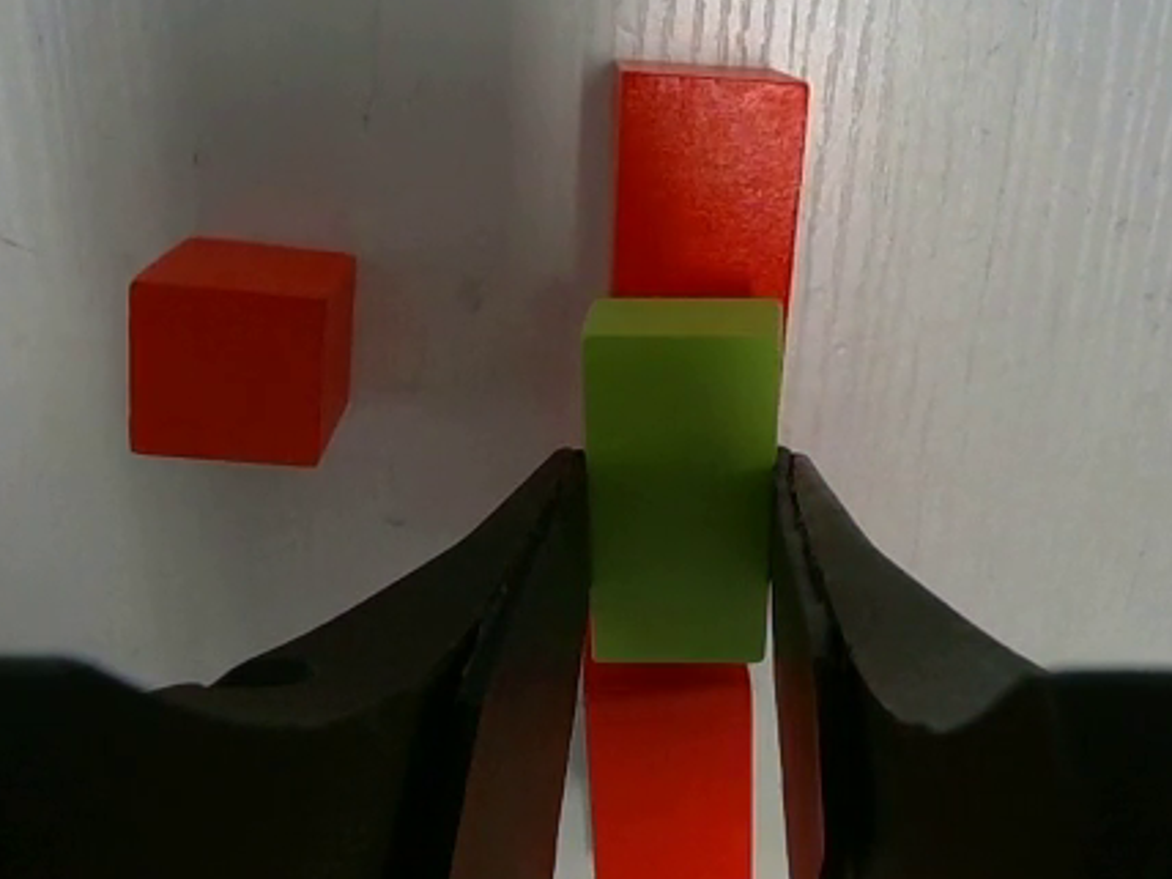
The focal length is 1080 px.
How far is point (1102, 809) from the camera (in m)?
0.032
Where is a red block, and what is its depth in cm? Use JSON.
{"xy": [239, 327], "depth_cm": 14.2}
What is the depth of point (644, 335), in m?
0.133
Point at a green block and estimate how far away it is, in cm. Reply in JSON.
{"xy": [683, 373], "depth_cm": 13.4}
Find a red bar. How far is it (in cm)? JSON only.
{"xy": [669, 724], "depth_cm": 15.7}
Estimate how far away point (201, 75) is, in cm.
15.2
